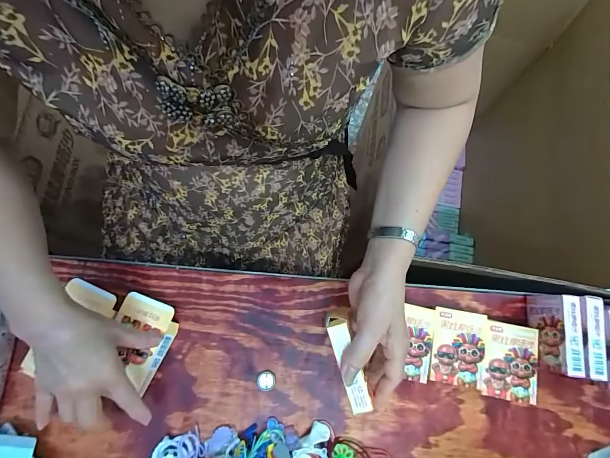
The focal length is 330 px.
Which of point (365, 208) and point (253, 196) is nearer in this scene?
point (253, 196)

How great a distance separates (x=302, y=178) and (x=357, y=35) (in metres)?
0.226

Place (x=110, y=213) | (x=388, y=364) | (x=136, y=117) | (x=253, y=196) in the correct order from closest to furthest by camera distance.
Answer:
(x=136, y=117), (x=388, y=364), (x=253, y=196), (x=110, y=213)

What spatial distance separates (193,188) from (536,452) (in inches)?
21.22

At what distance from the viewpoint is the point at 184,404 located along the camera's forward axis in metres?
0.419

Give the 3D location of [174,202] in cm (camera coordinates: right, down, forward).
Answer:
(-16.5, -3.4, 41.3)

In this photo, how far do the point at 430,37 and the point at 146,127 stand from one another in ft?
0.721

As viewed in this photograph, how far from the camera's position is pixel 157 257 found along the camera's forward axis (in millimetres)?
516

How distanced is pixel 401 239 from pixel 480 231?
646 mm

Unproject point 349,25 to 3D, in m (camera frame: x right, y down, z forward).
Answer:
(0.028, -0.128, 0.206)

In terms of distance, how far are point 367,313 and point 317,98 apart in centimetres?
20.3

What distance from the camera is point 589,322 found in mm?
388

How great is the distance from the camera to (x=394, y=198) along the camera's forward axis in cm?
34.9

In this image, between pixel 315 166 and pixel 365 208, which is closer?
pixel 315 166

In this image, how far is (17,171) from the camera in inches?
13.30

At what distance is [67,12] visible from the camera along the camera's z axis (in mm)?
183

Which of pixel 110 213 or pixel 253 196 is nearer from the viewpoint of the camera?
pixel 253 196

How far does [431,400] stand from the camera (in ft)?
1.399

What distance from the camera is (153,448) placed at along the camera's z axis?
1.315 ft

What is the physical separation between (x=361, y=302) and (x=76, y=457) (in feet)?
1.321

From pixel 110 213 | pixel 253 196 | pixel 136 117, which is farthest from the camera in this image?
pixel 110 213

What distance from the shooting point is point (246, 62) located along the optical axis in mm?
215

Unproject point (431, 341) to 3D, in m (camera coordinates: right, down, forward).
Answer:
(0.161, 0.143, 0.419)
